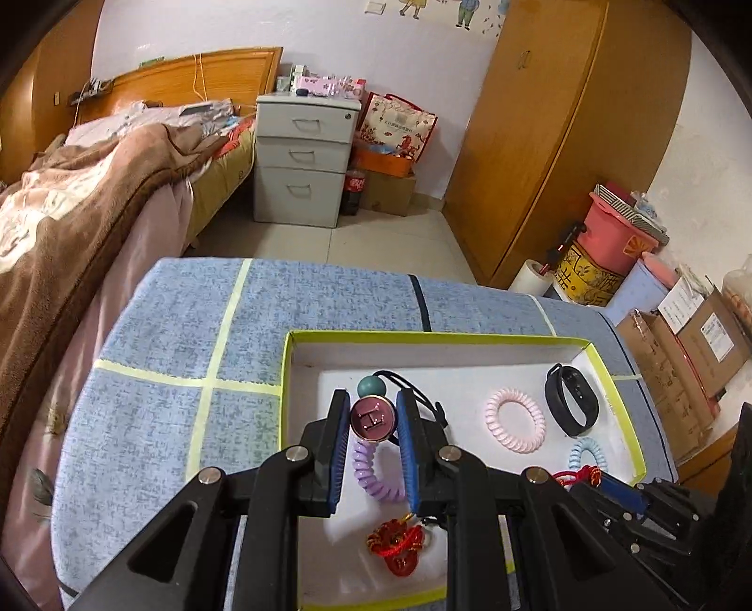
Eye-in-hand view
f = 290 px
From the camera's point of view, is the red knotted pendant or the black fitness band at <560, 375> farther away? The black fitness band is more distant.
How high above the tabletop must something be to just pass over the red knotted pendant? Its top is 0.03 m up.
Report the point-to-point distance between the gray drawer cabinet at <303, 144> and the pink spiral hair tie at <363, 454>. The distance is about 1.11 m.
